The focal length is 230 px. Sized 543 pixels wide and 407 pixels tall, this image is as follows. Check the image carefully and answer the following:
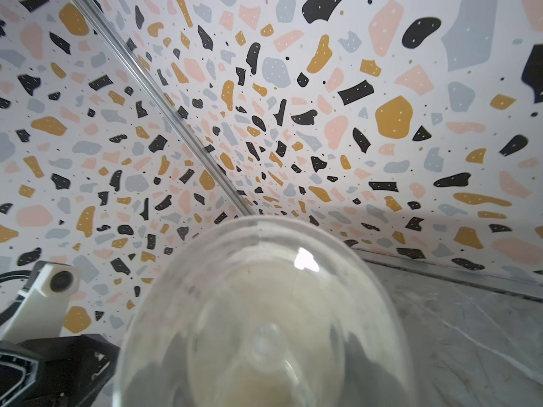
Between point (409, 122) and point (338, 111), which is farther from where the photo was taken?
point (338, 111)

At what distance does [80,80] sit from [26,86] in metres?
0.107

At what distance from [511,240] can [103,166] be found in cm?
89.3

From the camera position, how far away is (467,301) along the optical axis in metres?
0.428

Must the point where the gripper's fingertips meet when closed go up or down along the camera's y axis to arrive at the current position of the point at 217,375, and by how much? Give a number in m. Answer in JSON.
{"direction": "down", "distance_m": 0.031}

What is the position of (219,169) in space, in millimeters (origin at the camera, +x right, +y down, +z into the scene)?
(-181, -111, 790)

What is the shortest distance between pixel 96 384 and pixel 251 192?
1.987ft

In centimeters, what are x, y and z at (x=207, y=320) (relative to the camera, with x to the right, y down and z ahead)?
(-3.7, 6.3, 13.1)

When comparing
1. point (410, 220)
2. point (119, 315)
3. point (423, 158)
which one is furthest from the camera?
point (119, 315)

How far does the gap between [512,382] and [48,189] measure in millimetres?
952

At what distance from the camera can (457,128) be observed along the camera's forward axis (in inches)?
12.65

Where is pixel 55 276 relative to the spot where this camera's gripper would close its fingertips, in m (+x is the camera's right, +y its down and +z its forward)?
(-0.230, 0.023, 0.143)

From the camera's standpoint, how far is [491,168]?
1.089ft

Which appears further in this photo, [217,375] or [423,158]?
[423,158]

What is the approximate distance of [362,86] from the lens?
1.162 feet

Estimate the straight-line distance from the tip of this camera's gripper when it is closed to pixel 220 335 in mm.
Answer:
46

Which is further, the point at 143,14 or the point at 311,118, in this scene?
the point at 143,14

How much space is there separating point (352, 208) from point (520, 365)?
13.36 inches

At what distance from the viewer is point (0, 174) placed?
1.616ft

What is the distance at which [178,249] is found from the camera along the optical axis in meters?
0.739

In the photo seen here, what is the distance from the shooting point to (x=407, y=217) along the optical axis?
18.85 inches

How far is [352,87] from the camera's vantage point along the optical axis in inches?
14.23

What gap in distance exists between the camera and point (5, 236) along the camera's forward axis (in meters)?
0.498

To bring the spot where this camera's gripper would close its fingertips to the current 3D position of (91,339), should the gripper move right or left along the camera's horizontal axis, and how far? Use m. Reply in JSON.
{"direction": "left", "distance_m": 0.196}

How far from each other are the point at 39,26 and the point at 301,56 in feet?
2.072

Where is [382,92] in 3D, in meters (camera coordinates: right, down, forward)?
(0.165, -0.154, 0.343)

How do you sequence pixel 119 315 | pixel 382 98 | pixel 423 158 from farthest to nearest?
pixel 119 315
pixel 423 158
pixel 382 98
